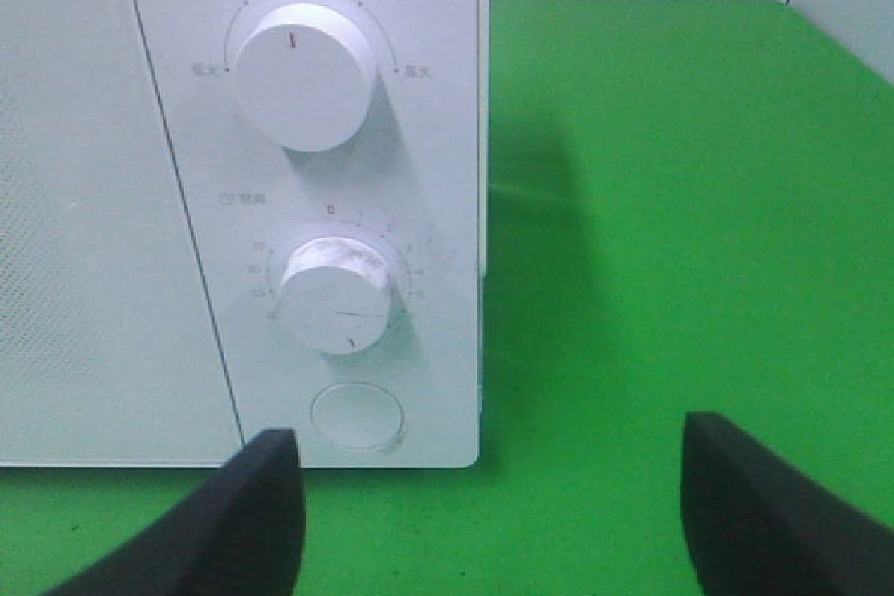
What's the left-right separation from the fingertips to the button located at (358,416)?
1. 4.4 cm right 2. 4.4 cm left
2
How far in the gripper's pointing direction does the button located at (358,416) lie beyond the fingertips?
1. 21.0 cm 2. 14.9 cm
2
